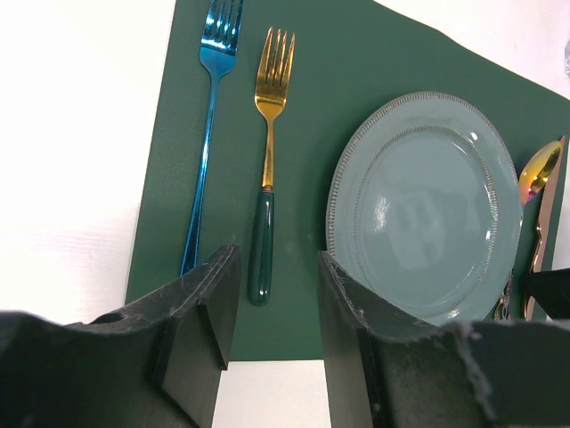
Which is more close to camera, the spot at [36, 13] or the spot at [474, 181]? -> spot at [36, 13]
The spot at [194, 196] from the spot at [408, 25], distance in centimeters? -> 23.8
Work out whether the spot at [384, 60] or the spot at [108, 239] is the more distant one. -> spot at [384, 60]
